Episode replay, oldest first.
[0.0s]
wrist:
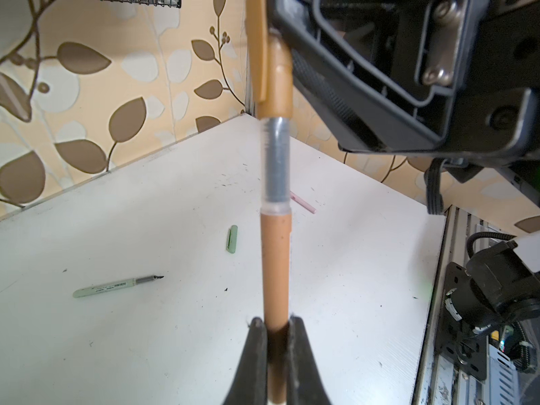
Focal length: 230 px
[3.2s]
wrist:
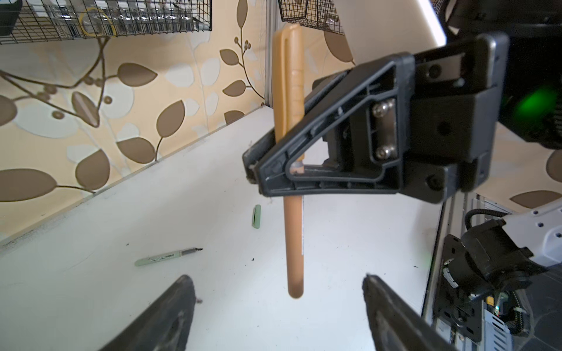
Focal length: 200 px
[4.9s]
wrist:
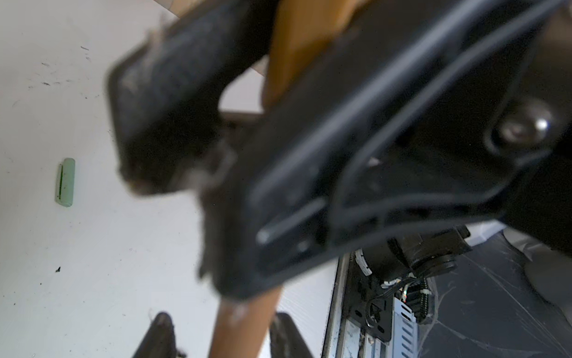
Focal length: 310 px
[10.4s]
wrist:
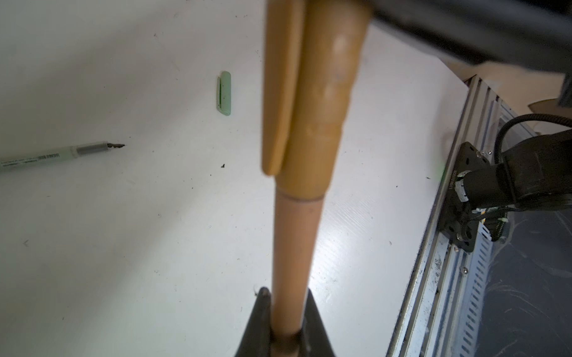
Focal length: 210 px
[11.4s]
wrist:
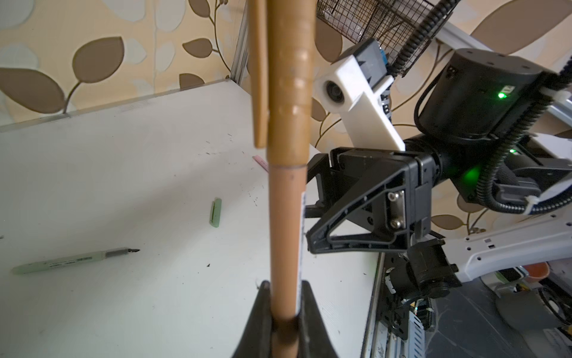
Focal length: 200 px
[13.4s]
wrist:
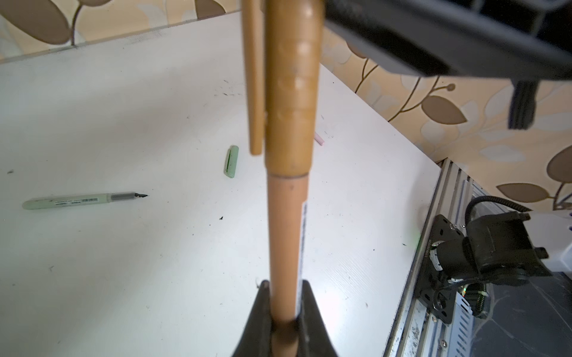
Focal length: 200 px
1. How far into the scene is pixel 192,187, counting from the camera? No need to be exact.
31 cm
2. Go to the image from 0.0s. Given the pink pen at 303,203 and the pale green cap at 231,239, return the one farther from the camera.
The pink pen
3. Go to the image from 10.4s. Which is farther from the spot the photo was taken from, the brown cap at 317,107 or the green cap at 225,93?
The green cap
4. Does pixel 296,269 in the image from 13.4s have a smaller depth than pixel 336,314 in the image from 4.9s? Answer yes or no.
Yes
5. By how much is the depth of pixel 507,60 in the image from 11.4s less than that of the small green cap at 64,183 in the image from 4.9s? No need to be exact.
17 cm
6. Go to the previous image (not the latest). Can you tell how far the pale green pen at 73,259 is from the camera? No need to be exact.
27 cm
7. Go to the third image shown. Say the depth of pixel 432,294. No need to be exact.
54 cm
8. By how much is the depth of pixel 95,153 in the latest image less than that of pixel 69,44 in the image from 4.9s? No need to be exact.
13 cm
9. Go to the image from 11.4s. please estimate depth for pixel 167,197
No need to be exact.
38 cm
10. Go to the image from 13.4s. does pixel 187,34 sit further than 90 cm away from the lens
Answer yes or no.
No
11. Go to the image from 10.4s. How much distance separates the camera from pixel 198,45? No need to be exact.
29 cm
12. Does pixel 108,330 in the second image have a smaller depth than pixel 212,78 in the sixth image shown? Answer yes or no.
Yes
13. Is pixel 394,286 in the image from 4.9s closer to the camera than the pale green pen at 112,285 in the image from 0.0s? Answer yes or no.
No
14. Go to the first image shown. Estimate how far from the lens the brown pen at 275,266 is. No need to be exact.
8 cm
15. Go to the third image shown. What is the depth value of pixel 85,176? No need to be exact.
34 cm
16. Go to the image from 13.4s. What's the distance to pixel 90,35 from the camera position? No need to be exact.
38 cm
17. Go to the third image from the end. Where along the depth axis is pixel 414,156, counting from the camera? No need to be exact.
36 cm
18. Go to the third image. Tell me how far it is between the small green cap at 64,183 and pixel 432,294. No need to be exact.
54 cm
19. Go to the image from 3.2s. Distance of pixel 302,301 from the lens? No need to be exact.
35 cm
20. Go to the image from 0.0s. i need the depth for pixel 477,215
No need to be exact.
58 cm
